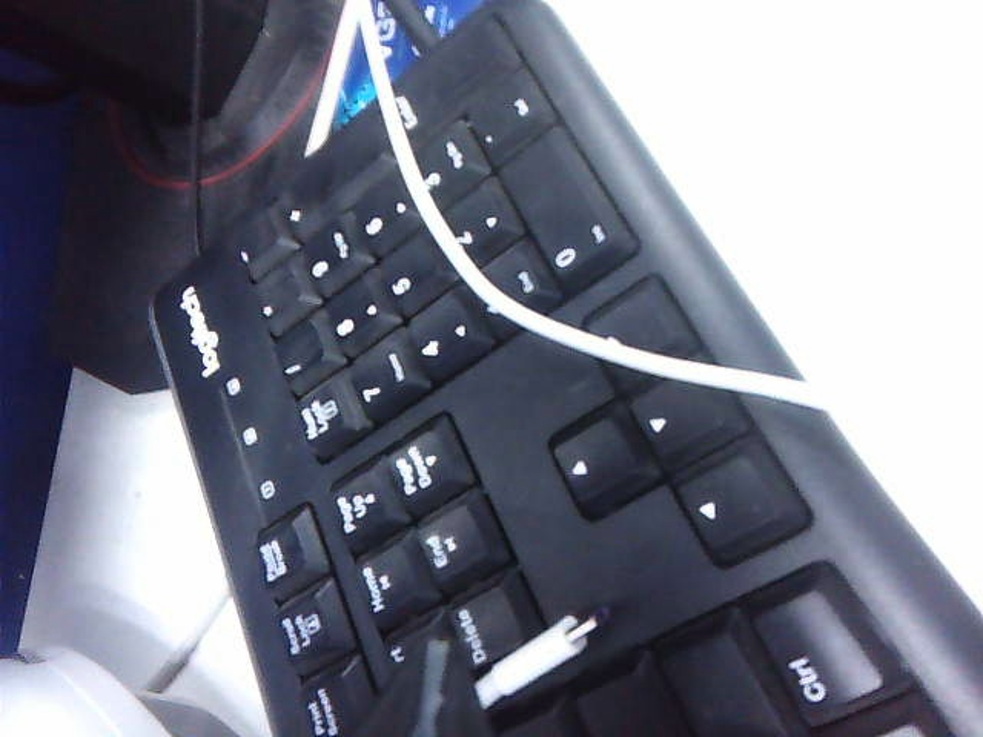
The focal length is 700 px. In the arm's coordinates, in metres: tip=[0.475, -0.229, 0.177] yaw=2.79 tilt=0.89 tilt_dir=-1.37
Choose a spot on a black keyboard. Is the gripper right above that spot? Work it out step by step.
Black keyboard: pixel (424, 472)
Going straight down, the gripper lands at: (605, 614)
Gap right in the picture ≈ -0.042 m
Gap up in the picture ≈ 0.028 m
Picture right, in the arm's axes = (cos(yaw), sin(yaw)) = (cos(2.79), sin(2.79)) = (-0.939, 0.344)
Picture up, in the arm's axes = (-sin(yaw), cos(yaw)) = (-0.344, -0.939)
Move = gap right × picture right + gap up × picture up = -0.042 × (-0.939, 0.344) + 0.028 × (-0.344, -0.939) = (0.030, -0.041) m
Target = tip + move = (0.475, -0.229) + (0.030, -0.041) = (0.505, -0.270) m
Length of the move = √(0.030² + (-0.041)²) = 0.051 m
Lined up (within 0.02 m)? 0.051 ≥ 0.02, so no
